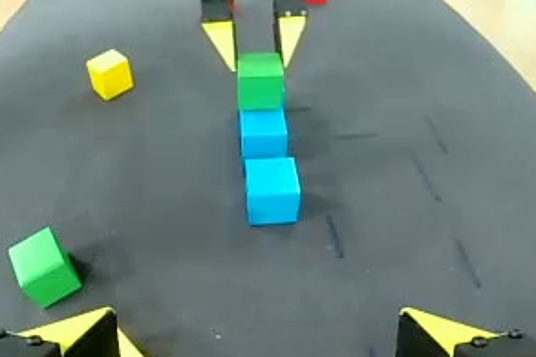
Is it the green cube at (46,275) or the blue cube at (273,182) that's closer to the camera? green cube
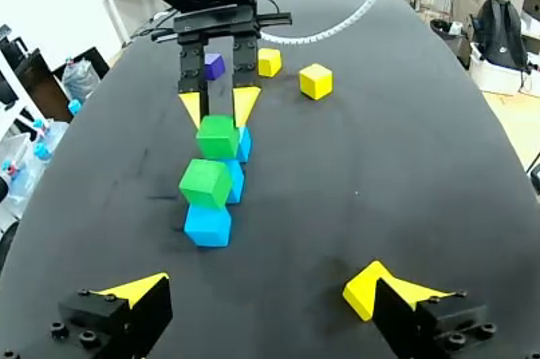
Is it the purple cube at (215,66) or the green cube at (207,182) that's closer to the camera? green cube
